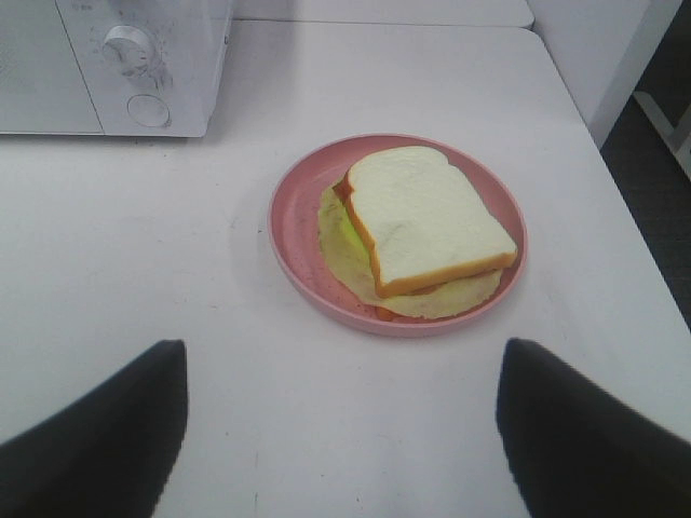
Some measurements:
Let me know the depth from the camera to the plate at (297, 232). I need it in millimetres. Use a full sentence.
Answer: Seen from the camera, the plate at (297, 232) lies at a depth of 454 millimetres.
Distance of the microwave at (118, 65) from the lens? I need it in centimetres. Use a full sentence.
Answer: From the viewpoint of this photo, the microwave at (118, 65) is 42.9 centimetres away.
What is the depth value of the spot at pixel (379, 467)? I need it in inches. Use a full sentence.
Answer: Looking through the camera, the spot at pixel (379, 467) is about 13.5 inches away.
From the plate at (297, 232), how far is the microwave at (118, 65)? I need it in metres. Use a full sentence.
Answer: The 3D distance between the plate at (297, 232) and the microwave at (118, 65) comes to 0.192 metres.
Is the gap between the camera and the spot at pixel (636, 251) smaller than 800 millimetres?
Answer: yep
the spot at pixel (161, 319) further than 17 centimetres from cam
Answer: yep
